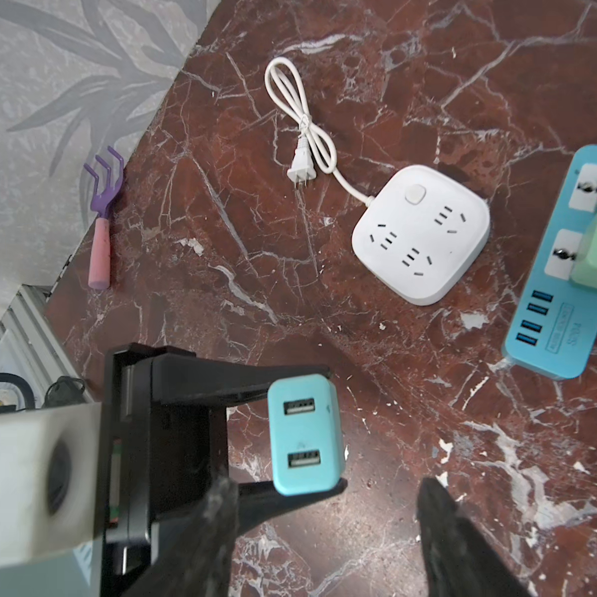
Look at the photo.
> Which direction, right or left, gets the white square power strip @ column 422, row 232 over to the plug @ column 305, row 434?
left
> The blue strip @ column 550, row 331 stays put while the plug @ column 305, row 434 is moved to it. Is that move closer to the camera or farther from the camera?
farther
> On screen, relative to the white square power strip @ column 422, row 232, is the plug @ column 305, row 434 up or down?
down
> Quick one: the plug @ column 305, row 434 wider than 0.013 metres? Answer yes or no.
yes
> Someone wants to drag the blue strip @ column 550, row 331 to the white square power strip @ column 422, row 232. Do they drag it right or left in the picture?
left
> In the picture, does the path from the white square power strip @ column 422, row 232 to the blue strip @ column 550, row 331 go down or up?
down
